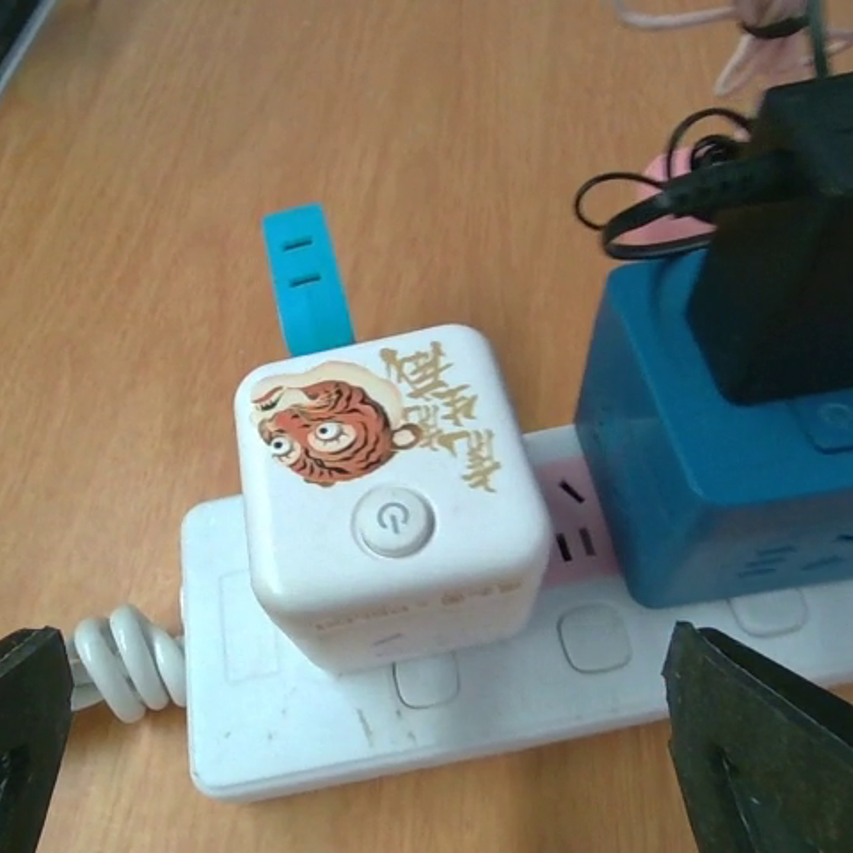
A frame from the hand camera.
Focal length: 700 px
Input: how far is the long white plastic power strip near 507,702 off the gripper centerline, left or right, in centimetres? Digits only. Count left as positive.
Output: -3.4
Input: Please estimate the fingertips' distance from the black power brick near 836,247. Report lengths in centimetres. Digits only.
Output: 8.9
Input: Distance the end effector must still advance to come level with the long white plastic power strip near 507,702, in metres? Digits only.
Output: 0.048
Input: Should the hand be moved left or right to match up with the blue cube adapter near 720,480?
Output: right
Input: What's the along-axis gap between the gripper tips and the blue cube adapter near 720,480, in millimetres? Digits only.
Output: 35
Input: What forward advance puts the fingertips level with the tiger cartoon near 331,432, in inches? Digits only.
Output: 2.1
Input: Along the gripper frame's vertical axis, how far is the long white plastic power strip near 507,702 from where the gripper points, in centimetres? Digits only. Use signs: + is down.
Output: 6.0
